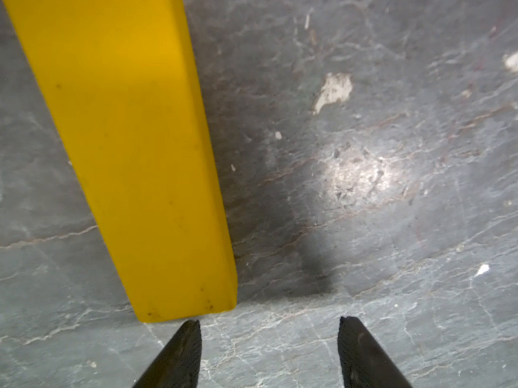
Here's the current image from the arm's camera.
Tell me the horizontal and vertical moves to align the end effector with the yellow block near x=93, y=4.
Roughly 0.033 m left and 0.093 m up.
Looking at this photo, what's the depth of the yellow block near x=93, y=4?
It's roughly 0.051 m from the lens.
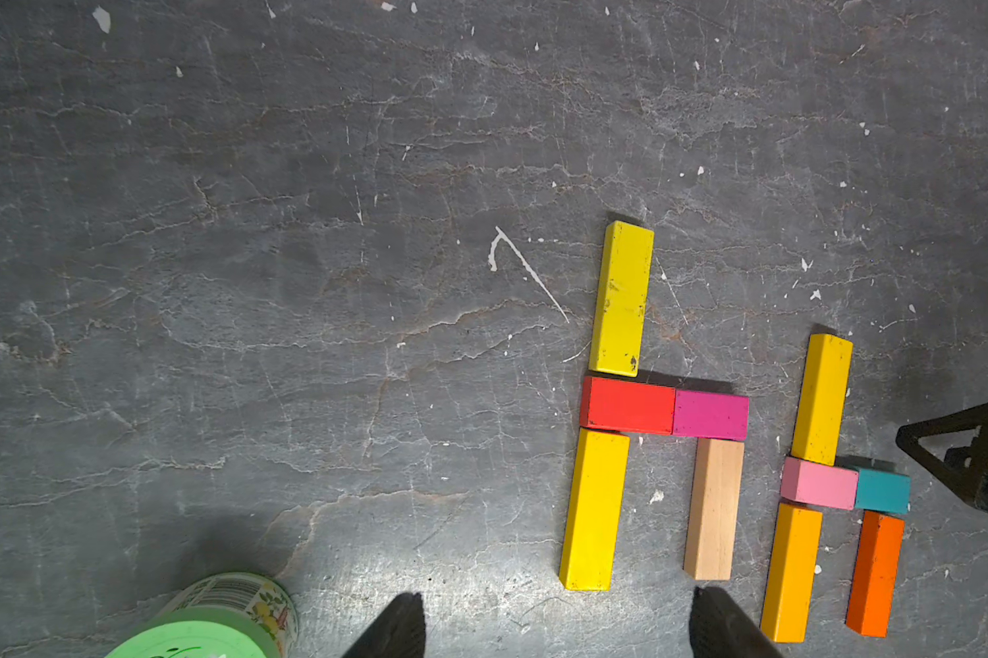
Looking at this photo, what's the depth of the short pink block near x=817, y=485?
It's roughly 0.327 m from the lens.
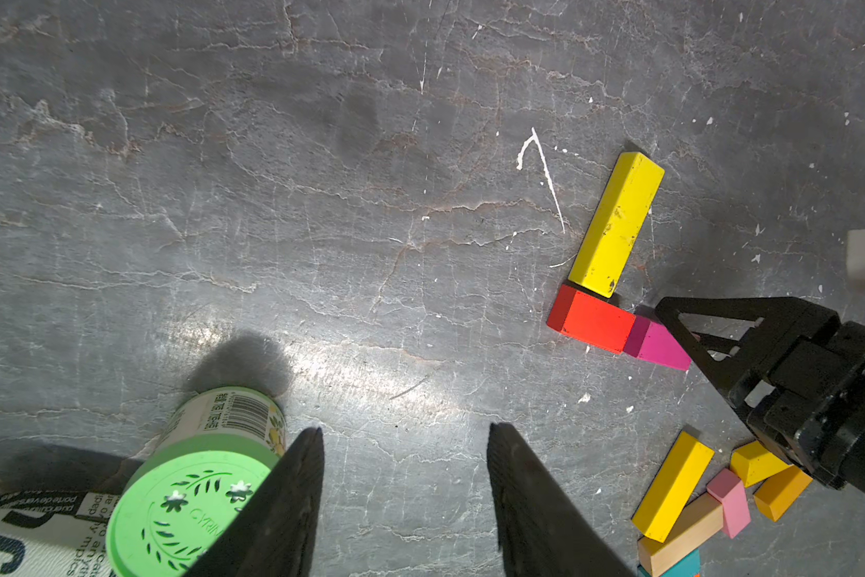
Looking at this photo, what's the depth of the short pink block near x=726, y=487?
It's roughly 0.329 m from the lens.
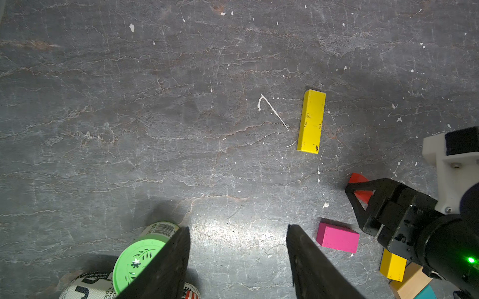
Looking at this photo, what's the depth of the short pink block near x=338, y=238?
It's roughly 0.252 m from the lens.
